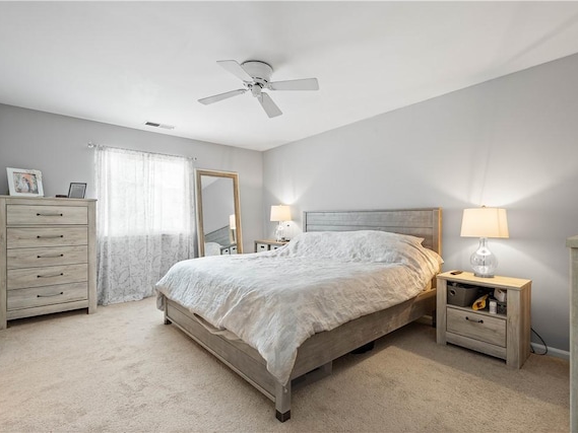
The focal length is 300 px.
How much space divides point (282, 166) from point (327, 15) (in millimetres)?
3553

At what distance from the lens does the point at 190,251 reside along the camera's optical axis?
16.1 feet

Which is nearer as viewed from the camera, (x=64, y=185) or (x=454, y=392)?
(x=454, y=392)

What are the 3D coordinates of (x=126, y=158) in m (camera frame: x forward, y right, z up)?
(4.36, -2.35, 0.84)

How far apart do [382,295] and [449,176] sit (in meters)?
1.64

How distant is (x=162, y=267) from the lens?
15.2ft

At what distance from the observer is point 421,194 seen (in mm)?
3492

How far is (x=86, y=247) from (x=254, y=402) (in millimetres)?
2972

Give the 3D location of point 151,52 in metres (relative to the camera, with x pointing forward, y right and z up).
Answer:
(2.41, -1.10, 1.32)

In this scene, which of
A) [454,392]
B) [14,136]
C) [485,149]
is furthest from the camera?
[14,136]

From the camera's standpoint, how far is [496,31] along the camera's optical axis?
2.15 m

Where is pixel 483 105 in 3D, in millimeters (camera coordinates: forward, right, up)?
(2970, 1919, 1095)

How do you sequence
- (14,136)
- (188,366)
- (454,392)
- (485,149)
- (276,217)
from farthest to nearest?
(276,217)
(14,136)
(485,149)
(188,366)
(454,392)

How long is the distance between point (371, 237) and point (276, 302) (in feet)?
5.86

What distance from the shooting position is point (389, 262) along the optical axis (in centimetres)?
300

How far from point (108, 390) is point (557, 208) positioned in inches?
148

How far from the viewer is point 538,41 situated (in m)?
2.27

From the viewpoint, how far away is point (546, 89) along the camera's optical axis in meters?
2.60

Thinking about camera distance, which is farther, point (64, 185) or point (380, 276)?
point (64, 185)

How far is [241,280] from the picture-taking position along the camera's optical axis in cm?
232

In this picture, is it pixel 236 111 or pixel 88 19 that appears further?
pixel 236 111

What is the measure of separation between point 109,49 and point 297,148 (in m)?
3.20

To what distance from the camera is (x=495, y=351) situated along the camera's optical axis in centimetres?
243
